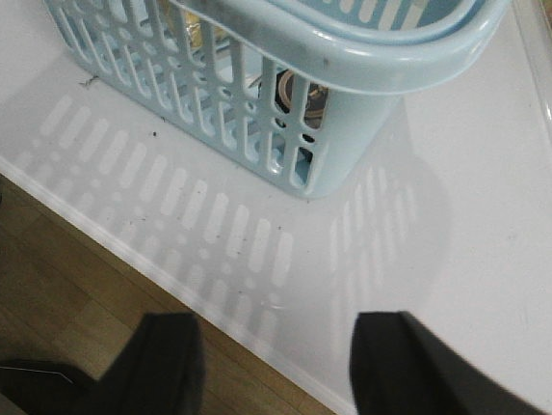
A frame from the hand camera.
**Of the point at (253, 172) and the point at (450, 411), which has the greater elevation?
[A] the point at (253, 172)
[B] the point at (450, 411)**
B

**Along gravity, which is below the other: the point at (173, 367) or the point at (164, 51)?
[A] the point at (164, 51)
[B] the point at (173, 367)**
A

